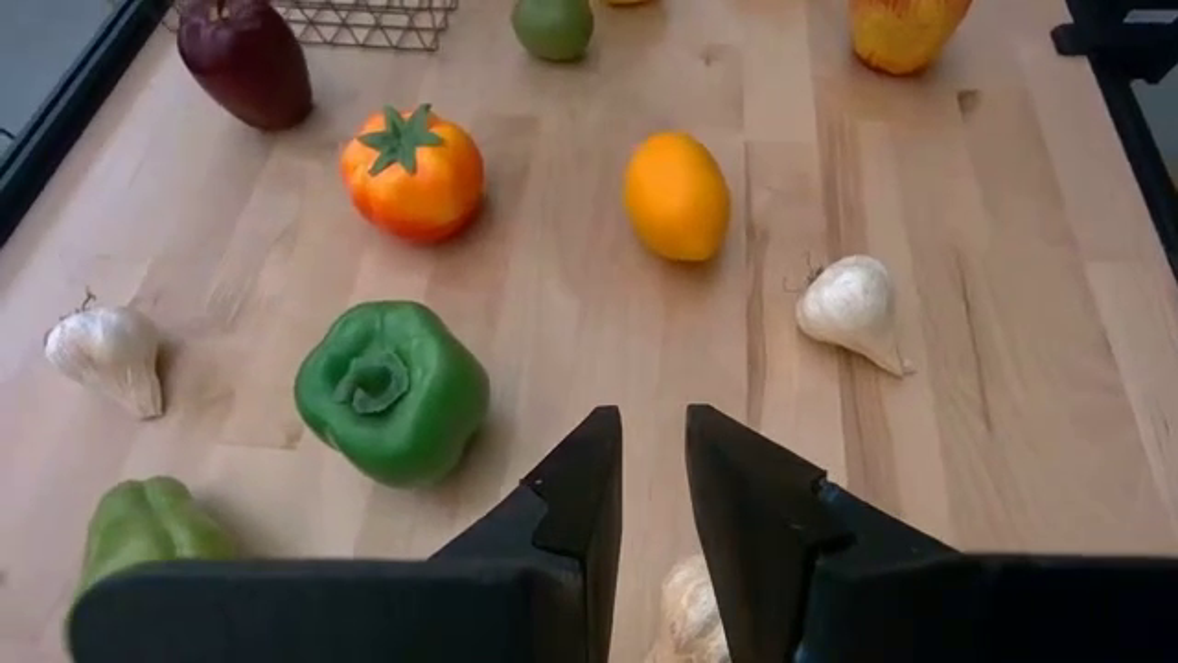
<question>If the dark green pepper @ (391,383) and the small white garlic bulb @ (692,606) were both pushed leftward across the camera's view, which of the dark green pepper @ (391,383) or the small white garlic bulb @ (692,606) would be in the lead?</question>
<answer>The dark green pepper.</answer>
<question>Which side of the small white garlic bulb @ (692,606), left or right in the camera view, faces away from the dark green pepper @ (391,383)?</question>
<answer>Right.</answer>
